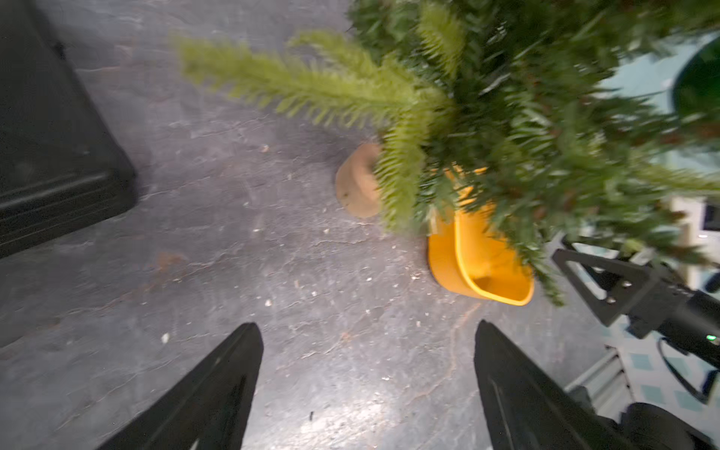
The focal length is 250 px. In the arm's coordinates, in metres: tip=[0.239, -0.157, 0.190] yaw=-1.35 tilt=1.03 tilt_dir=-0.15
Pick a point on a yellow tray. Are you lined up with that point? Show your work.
Yellow tray: at (476, 267)
Where the gripper would land, going straight down: (262, 355)
Offset right in the image ≈ 0.321 m
Offset up in the image ≈ 0.121 m
Image right, in the arm's axes = (cos(yaw), sin(yaw)) = (cos(-1.35), sin(-1.35)) = (0.219, -0.976)
Image up, in the arm's axes = (-sin(yaw), cos(yaw)) = (0.976, 0.219)
Move = offset right × image right + offset up × image up = 0.321 × (0.219, -0.976) + 0.121 × (0.976, 0.219) = (0.188, -0.287) m
Goal = tip + move = (0.239, -0.157) + (0.188, -0.287) = (0.427, -0.444) m
Distance to move = √(0.188² + (-0.287)²) = 0.343 m
Lined up (within 0.02 m)? 0.343 ≥ 0.02, so no
